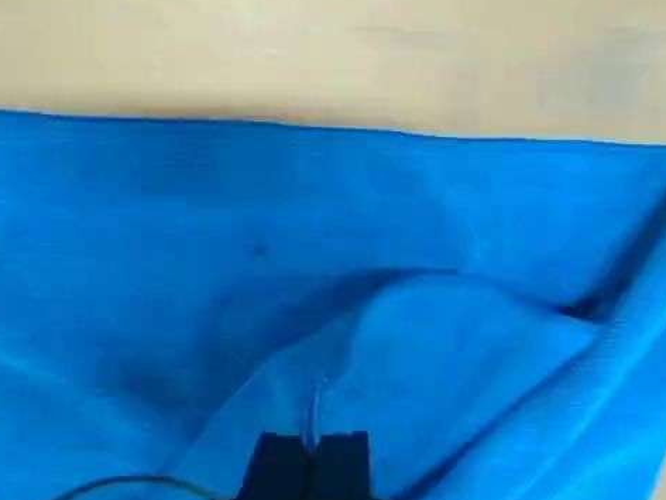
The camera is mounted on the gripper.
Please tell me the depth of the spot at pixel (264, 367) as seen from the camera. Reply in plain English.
It's about 231 mm away.
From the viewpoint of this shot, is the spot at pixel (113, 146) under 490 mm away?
yep
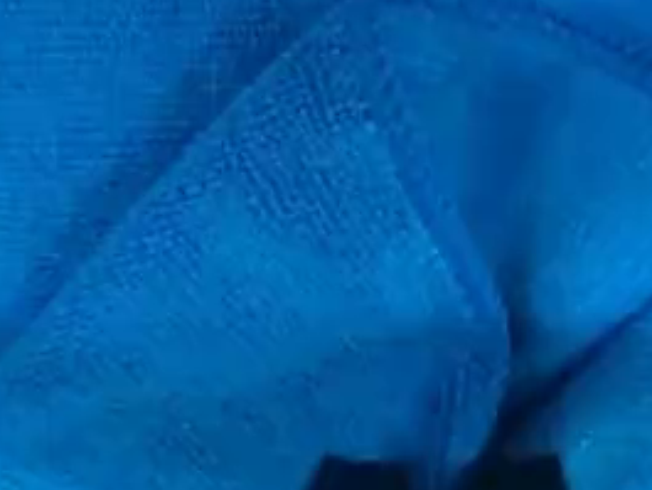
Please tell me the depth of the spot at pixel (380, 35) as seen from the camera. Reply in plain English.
It's about 156 mm away.
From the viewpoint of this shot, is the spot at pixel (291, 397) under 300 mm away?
yep
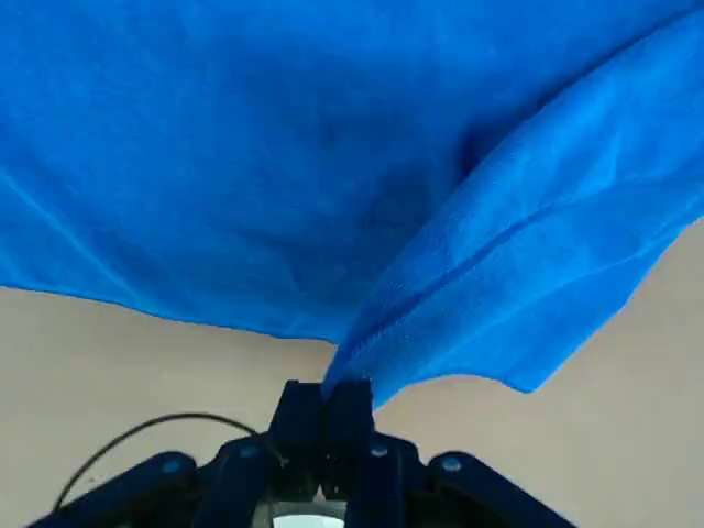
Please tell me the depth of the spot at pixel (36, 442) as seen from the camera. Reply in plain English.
It's about 391 mm away.
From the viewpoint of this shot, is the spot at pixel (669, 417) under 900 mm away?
yep
